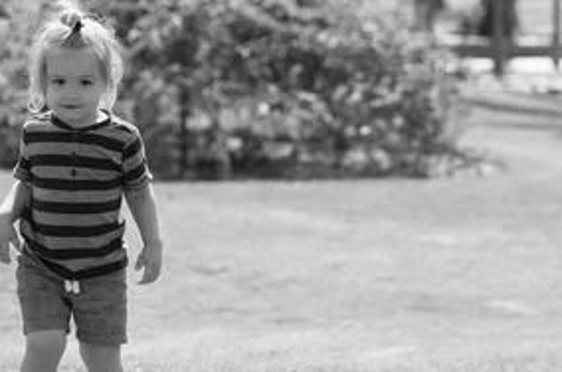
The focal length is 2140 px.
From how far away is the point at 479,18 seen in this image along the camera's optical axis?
4251 cm

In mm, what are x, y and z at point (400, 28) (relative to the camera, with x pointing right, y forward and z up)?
(1023, 18268, 1344)

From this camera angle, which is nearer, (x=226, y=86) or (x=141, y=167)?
(x=141, y=167)

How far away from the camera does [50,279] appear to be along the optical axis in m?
5.58

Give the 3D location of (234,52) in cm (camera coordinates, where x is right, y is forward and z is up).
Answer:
(-37, 1697, 106)

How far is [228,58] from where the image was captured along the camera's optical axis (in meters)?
16.9

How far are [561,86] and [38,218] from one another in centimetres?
2331

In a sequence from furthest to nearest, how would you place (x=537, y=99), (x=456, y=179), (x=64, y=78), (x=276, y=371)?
(x=537, y=99) → (x=456, y=179) → (x=276, y=371) → (x=64, y=78)

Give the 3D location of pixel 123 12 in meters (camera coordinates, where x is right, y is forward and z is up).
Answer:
(-1.26, 17.10, 1.39)

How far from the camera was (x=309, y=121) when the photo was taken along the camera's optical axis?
16922 millimetres

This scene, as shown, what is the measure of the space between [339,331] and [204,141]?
23.0 ft

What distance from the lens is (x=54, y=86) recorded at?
18.1 feet

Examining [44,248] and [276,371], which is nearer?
[44,248]

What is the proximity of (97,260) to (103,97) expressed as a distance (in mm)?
431

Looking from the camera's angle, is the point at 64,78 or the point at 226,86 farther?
the point at 226,86

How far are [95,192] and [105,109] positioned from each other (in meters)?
0.33

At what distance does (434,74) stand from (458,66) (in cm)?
111

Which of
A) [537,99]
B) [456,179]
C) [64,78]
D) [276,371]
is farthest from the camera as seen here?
[537,99]

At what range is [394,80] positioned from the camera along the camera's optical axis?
57.2 feet

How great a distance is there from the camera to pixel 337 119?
55.9 ft

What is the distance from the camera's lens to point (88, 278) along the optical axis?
5573 millimetres

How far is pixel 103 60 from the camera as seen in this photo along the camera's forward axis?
18.1 feet

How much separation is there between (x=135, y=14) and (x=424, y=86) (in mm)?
2426
